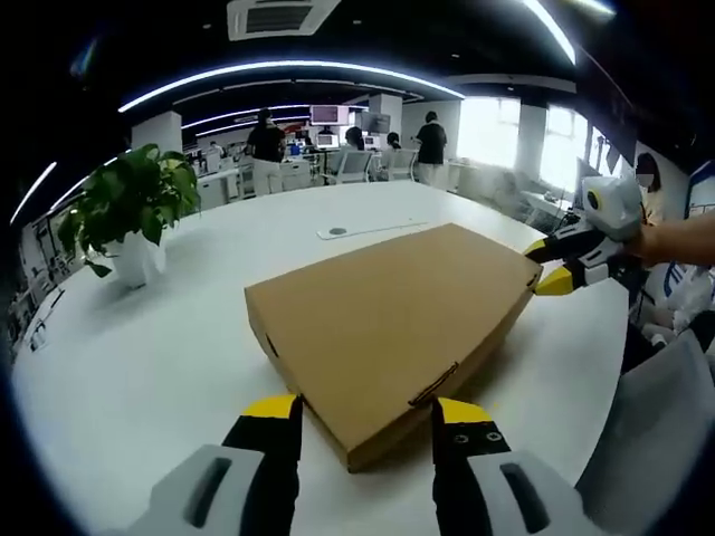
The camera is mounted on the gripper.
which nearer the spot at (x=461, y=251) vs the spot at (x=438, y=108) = spot at (x=461, y=251)
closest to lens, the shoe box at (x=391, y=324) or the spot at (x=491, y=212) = shoe box at (x=391, y=324)
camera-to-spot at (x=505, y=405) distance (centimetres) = 18.8
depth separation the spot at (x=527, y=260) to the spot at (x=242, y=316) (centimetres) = 4.1
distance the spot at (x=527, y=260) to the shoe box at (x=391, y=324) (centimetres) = 21.8
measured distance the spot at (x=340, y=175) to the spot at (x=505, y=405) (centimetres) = 263.3
